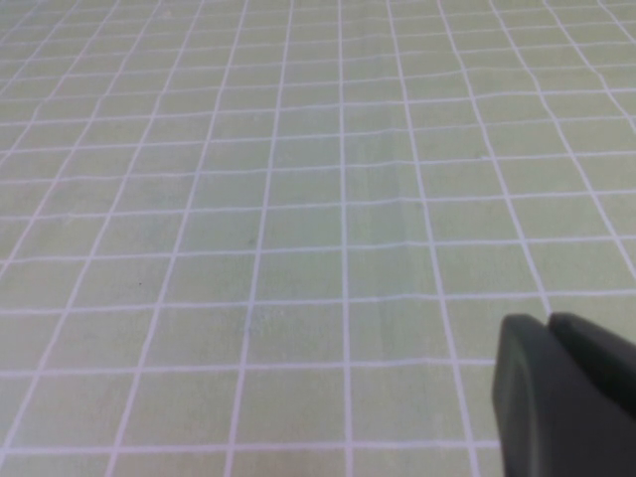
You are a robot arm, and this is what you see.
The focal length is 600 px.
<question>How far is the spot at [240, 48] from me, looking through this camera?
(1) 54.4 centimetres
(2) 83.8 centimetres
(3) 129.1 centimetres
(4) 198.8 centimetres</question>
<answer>1</answer>
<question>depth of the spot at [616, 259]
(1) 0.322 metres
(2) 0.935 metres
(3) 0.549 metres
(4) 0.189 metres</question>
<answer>1</answer>
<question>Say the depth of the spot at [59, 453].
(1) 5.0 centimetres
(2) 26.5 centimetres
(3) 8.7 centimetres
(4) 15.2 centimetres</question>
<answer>2</answer>
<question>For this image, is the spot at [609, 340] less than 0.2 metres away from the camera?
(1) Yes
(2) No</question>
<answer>1</answer>
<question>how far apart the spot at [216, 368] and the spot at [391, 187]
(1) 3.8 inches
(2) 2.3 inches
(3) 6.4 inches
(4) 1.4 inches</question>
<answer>3</answer>
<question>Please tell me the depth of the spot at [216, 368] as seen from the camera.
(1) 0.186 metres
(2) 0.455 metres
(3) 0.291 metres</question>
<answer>3</answer>
